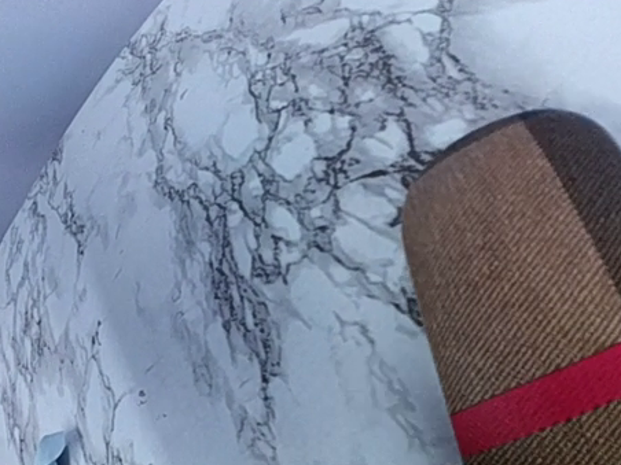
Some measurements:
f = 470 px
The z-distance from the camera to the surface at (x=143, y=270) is 23.6 centimetres.
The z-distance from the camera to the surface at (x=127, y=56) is 38.1 centimetres.
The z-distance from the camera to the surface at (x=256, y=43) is 25.7 centimetres.
